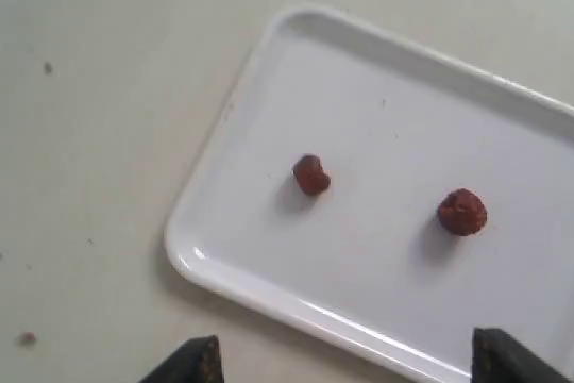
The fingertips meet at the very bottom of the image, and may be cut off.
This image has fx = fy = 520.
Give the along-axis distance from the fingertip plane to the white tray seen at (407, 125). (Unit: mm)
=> Something like 236 millimetres.
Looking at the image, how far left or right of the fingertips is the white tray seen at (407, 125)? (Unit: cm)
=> Around 4.2 centimetres to the right.
